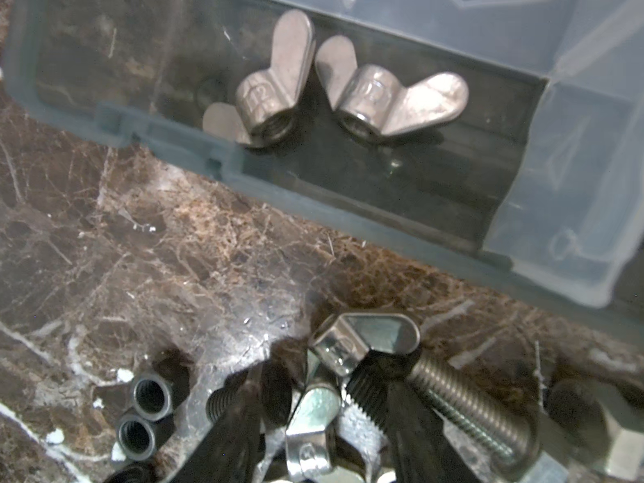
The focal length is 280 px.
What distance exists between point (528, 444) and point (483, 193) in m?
0.077

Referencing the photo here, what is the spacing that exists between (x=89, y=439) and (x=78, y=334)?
2.05 inches

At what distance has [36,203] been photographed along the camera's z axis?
139 millimetres

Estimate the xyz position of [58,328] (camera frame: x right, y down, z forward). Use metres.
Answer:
(-0.135, 0.041, 0.142)

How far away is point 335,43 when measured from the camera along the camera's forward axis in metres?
0.097

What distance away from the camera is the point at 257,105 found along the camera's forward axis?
9.4cm

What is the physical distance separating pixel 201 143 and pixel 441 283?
0.093m

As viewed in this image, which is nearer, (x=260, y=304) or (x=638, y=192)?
(x=638, y=192)

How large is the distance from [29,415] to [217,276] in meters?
0.136

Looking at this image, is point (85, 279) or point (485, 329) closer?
point (485, 329)

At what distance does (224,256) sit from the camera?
123 mm

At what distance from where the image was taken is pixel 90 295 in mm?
137

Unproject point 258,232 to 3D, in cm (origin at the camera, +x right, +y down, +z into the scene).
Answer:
(-2.7, -0.4, 11.9)

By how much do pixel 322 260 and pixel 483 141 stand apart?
72 millimetres

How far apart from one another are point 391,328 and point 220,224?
8.1 centimetres

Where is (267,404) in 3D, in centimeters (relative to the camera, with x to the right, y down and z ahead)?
(-2.1, 5.7, 10.5)

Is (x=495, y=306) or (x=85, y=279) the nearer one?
(x=495, y=306)

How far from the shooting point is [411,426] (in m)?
0.073

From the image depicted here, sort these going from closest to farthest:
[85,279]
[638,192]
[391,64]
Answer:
[638,192]
[391,64]
[85,279]

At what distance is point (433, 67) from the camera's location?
0.099 metres

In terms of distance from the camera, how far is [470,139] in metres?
0.098

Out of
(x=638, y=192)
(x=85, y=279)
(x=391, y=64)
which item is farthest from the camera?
(x=85, y=279)

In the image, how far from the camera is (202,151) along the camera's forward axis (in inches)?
2.68
